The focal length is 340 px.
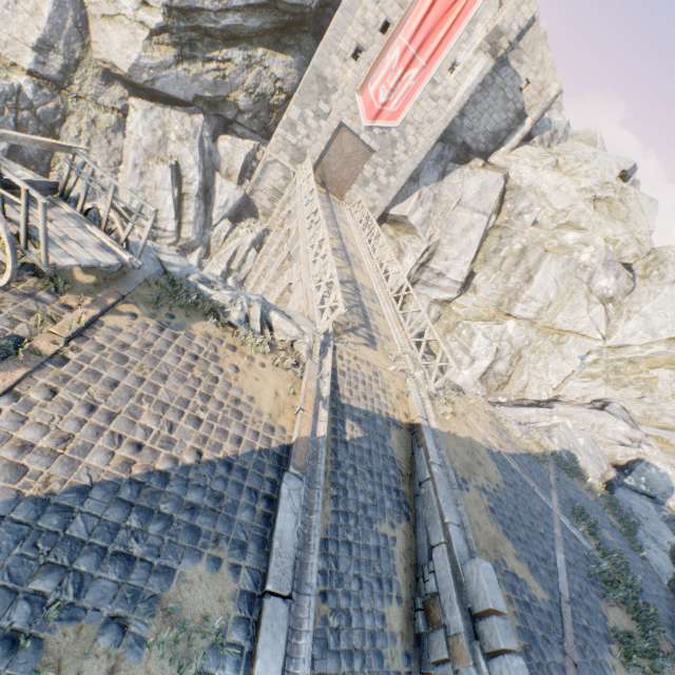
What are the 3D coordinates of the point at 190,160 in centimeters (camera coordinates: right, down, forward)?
(-896, -1076, 2056)

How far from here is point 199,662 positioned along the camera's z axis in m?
3.33

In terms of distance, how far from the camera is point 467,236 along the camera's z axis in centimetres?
2589

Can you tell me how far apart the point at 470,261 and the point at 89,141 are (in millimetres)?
25670

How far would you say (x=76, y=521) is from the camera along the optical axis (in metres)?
3.59

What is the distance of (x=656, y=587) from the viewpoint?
1101 cm

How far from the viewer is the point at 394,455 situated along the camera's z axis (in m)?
8.40

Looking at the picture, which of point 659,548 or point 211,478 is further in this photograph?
point 659,548

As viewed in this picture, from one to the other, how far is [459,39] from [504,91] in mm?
6558

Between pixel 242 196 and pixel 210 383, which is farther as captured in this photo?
pixel 242 196

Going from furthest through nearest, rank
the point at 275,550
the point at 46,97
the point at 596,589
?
the point at 46,97
the point at 596,589
the point at 275,550

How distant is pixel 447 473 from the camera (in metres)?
8.38

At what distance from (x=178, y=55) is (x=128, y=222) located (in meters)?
9.67

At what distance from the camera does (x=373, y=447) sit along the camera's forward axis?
26.6ft

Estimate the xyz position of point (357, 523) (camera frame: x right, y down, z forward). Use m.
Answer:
(0.38, 3.67, 6.65)

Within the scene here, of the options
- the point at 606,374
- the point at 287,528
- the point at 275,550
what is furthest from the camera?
the point at 606,374

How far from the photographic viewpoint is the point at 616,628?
25.7ft

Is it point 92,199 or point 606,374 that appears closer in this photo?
point 92,199

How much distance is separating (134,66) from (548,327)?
2923cm

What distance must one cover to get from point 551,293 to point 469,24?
1704 cm

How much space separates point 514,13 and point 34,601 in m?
28.8

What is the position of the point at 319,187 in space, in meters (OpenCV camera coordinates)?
(-1.28, -10.40, 23.34)

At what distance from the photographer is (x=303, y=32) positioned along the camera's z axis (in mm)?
20547
